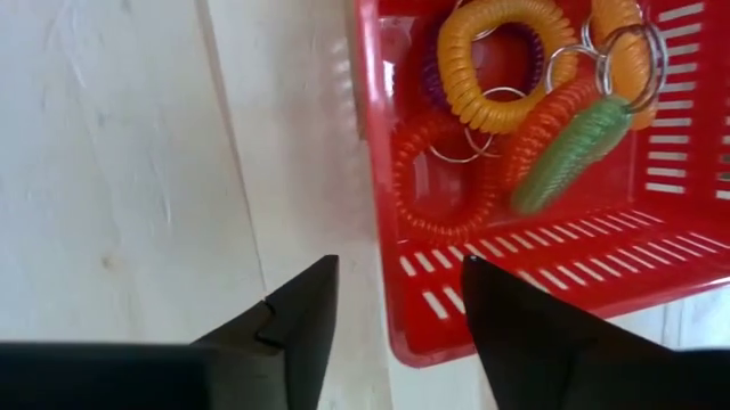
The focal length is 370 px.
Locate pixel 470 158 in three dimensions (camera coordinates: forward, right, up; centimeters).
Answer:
(13.9, 4.0, 1.8)

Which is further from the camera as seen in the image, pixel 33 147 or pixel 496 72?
pixel 496 72

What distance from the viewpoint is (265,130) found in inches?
5.03

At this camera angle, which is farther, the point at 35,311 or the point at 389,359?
the point at 389,359

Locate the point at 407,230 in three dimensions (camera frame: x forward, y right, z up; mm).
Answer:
(136, 16, -8)

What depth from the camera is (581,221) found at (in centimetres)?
15.7

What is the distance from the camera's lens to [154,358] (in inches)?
1.36

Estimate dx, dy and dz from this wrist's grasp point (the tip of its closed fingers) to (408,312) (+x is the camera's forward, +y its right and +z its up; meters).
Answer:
(-0.004, 0.002, -0.011)

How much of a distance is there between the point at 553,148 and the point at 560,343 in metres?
0.074

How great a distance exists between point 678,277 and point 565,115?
0.211 feet

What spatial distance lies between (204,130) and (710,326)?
27.3 cm

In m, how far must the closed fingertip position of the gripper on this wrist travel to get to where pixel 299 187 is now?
0.050

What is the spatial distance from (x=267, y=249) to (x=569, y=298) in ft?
0.331

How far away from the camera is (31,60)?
0.108 meters

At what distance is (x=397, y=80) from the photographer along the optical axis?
13.0cm

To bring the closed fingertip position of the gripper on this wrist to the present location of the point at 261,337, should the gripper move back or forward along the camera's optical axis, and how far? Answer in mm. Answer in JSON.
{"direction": "back", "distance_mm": 49}

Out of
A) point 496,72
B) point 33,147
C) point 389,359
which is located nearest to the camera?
point 33,147

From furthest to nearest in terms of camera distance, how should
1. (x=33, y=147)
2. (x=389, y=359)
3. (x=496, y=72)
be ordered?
1. (x=389, y=359)
2. (x=496, y=72)
3. (x=33, y=147)

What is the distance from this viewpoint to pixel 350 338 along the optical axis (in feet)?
0.497

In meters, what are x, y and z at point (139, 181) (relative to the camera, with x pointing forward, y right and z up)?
(0.121, -0.074, 0.009)

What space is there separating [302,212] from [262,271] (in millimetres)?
27

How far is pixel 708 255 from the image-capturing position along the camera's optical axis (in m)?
0.129

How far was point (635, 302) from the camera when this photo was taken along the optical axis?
0.352 feet

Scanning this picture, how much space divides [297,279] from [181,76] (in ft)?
0.261

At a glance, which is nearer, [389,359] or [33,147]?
[33,147]

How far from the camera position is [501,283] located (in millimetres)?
84

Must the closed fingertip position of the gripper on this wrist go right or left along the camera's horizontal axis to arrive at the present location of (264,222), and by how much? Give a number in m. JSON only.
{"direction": "left", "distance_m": 0.047}
